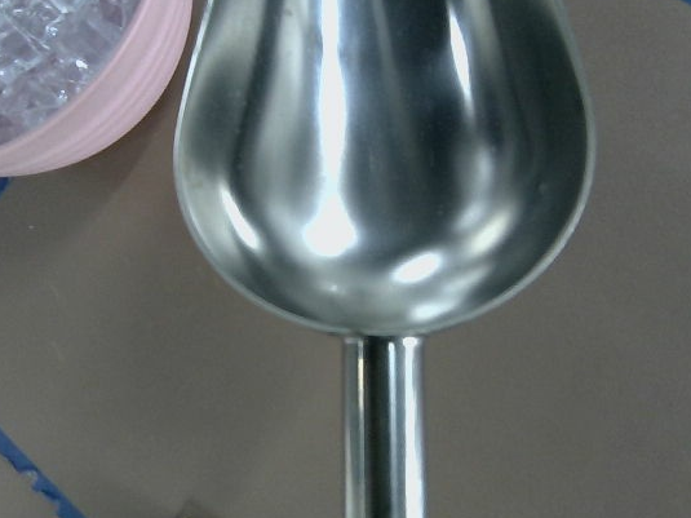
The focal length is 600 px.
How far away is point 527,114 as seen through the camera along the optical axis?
15.9 centimetres

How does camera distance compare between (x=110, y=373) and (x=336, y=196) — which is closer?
(x=336, y=196)

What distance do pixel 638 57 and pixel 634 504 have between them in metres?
0.210

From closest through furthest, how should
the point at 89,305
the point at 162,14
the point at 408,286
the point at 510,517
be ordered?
the point at 408,286 < the point at 162,14 < the point at 510,517 < the point at 89,305

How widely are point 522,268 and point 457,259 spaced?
1.6 cm

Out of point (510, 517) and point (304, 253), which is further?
point (510, 517)

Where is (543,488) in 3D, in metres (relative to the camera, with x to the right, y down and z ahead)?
(0.090, 0.105, 0.277)

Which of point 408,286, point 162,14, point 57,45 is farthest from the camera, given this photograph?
point 57,45

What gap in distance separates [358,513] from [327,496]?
0.194 meters

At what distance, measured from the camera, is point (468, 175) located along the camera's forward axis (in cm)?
15.7

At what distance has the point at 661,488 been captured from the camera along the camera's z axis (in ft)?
0.882

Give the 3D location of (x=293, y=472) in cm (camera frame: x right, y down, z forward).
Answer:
(-2.6, 10.5, 29.6)

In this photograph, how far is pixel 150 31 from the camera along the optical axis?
0.250 m

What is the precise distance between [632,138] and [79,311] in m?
0.300

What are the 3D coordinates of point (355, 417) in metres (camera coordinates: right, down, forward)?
(0.002, 0.030, 0.113)

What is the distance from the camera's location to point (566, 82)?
16.0 cm

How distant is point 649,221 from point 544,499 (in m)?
0.138

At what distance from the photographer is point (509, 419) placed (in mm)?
283

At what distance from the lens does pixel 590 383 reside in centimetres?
28.0

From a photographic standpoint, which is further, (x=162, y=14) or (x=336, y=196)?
(x=162, y=14)

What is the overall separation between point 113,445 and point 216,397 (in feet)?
0.203

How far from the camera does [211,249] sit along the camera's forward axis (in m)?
0.149

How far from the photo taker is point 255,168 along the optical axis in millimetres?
158
